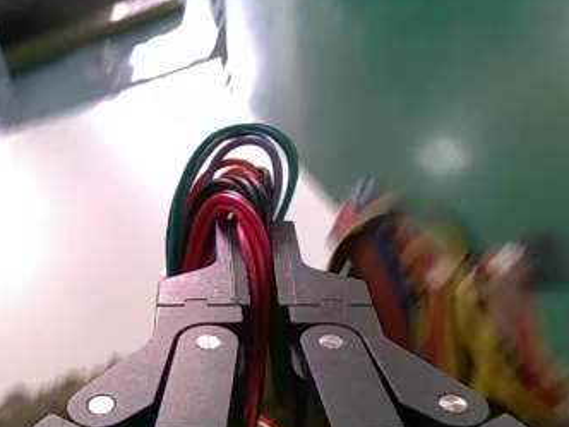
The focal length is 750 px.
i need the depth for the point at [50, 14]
Maybe 1.509 metres.
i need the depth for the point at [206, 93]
Maybe 0.863 metres.
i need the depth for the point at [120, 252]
Maybe 0.662 metres.
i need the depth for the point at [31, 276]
Maybe 0.643 metres.
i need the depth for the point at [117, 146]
Maybe 0.791 metres.
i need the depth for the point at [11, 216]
Maybe 0.707 metres.
